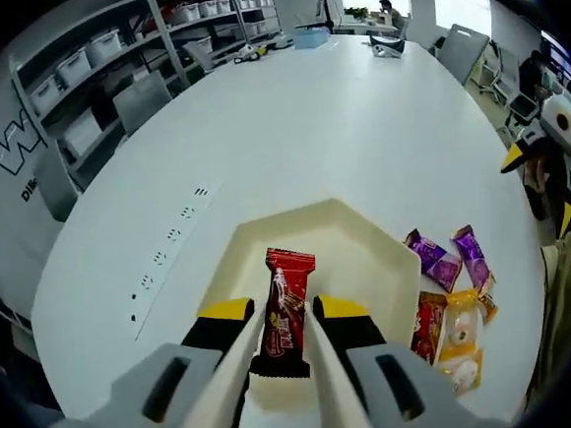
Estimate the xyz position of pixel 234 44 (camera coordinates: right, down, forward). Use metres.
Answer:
(-0.729, -2.466, 2.219)

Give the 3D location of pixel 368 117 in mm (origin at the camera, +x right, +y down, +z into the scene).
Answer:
(167, -191, 359)

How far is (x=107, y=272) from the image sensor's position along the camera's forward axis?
0.26 metres

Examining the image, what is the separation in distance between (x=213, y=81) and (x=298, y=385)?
102.0 centimetres

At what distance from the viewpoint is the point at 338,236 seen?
0.22 m

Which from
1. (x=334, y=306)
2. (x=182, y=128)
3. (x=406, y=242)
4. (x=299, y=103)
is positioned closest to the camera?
(x=334, y=306)

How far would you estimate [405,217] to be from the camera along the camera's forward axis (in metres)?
0.23

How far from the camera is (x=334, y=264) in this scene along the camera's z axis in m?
0.21

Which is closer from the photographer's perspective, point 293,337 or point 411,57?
point 293,337

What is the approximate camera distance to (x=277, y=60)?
75.8 cm

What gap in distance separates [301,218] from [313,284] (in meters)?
0.07

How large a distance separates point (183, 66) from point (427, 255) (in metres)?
2.63

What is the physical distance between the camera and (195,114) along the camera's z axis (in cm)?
53.6

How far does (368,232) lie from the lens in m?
0.20

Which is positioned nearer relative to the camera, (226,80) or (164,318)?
(164,318)

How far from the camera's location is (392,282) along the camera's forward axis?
0.600 feet

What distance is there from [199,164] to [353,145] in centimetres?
28.5

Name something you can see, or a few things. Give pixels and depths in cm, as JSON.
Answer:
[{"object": "open cream container", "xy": [374, 256], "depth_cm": 20.1}, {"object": "red snack packet", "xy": [285, 311], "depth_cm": 12.2}]
